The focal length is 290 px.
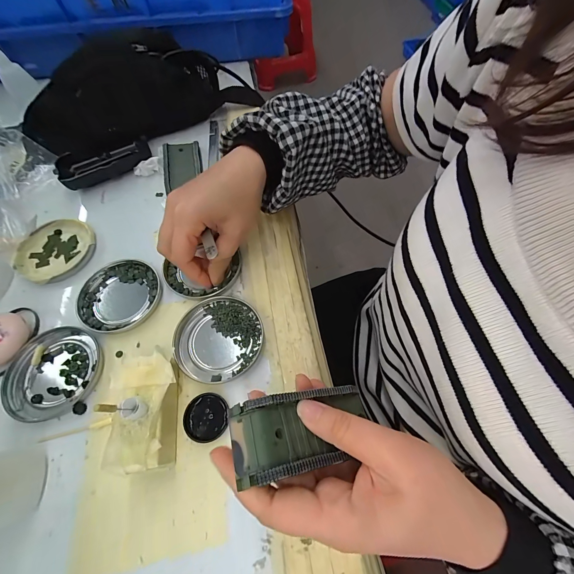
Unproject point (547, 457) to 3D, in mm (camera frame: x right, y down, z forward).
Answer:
(122, 80, 134)

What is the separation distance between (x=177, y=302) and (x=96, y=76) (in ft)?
1.005

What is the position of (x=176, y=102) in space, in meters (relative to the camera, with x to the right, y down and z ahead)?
(-0.149, -0.249, 0.386)

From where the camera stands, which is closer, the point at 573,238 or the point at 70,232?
the point at 573,238

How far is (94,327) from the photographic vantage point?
0.896 ft

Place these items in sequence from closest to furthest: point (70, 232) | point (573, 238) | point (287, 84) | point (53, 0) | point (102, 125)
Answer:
point (573, 238) < point (70, 232) < point (102, 125) < point (53, 0) < point (287, 84)

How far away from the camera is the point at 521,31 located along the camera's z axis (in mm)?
164

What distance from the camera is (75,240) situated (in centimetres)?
32.8

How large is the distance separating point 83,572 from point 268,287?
0.243 metres

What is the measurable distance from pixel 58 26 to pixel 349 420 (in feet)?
2.229

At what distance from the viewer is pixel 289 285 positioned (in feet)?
0.947

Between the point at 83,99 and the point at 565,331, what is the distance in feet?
1.677

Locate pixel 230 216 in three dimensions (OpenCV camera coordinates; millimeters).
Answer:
(-49, -62, 250)

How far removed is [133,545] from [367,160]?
408 mm

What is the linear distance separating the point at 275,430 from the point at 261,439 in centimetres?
1.0

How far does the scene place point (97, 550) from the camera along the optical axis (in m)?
0.196

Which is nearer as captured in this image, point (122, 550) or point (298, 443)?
point (298, 443)

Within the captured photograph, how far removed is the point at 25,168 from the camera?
14.89 inches

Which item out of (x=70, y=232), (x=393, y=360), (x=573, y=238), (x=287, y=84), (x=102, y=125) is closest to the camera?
(x=573, y=238)

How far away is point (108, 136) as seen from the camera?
1.231 ft

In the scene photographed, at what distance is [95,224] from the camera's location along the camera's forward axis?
34.6 centimetres

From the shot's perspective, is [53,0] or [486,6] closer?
[486,6]

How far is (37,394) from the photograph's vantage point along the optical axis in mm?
245
